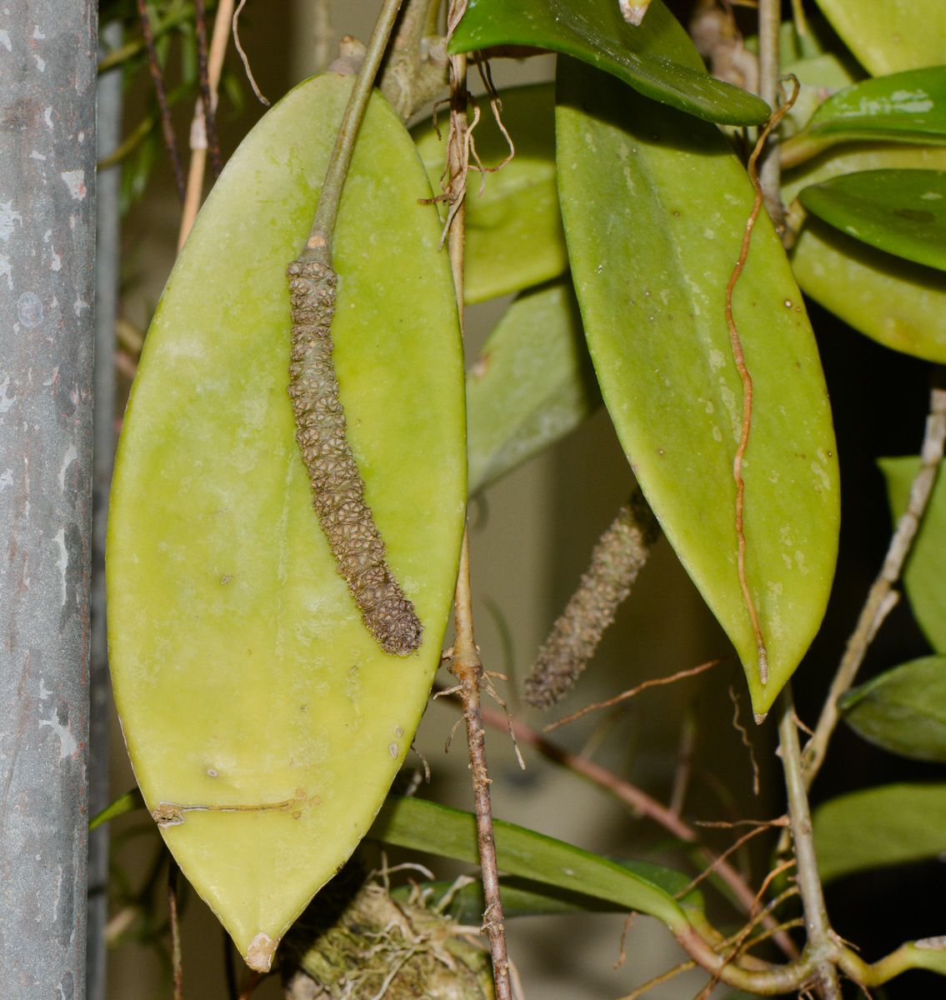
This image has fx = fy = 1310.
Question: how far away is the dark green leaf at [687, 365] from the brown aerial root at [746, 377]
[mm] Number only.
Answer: 10

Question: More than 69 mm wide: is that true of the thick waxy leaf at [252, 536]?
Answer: Nope.

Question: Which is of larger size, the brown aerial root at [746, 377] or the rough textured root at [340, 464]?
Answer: brown aerial root

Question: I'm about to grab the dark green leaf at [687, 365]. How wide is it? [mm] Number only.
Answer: 33

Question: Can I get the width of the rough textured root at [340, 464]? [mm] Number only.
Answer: 6

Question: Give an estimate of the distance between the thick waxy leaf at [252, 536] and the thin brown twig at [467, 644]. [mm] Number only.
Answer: 36

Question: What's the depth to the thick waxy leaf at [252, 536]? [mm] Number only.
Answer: 193

